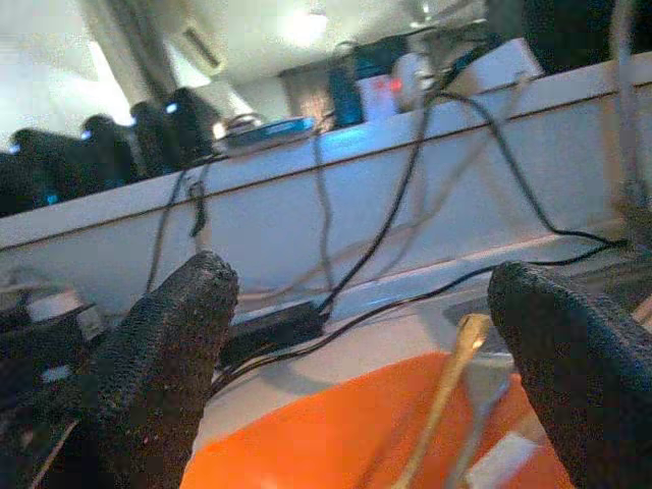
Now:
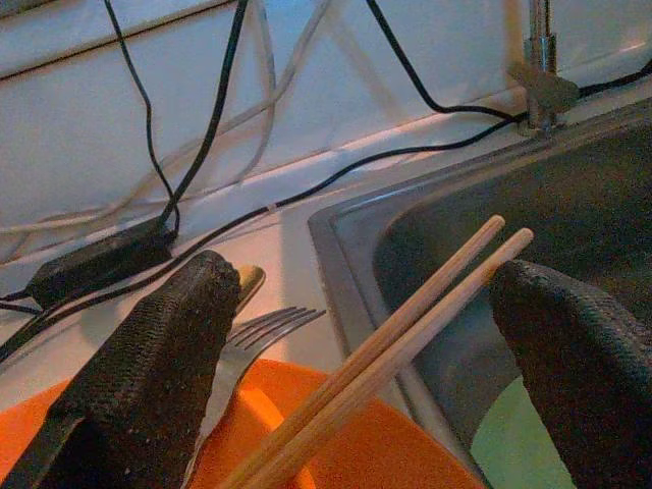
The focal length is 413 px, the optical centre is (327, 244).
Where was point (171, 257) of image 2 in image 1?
[325, 333]
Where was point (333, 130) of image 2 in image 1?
[460, 244]
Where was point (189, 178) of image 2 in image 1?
[357, 268]
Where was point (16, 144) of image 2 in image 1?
[226, 235]
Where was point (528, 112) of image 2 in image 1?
[629, 239]
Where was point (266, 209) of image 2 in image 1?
[402, 302]
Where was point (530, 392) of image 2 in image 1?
on the gripper
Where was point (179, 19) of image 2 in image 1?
[361, 158]
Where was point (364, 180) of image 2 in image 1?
[485, 286]
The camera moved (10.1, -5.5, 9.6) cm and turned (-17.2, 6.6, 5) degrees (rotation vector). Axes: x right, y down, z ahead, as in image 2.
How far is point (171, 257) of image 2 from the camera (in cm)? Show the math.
Match in image 1: (325, 333)
Lens distortion: small
With the camera's turn undone = (325, 333) rotated by (17.2, -6.6, -5) degrees = (280, 210)
Disparity in x = 280 - 171 = 109 px
Pixels from centre = 280 - 327 = -47 px
Depth = (focal length * move right - pixels from centre * move ahead) / disparity = (413 * 10.1 - (-47) * 9.6) / 109 = (4171.3 - (-451.2)) / 109 = 4622.5 / 109 = 42.4 cm
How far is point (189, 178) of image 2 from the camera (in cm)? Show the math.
Match in image 1: (357, 268)
Lens distortion: small
With the camera's turn undone = (357, 268) rotated by (17.2, -6.6, -5) degrees = (306, 141)
Disparity in x = 306 - 189 = 117 px
Pixels from centre = 306 - 327 = -21 px
Depth = (focal length * move right - pixels from centre * move ahead) / disparity = (413 * 10.1 - (-21) * 9.6) / 117 = (4171.3 - (-201.6)) / 117 = 4372.9 / 117 = 37.4 cm
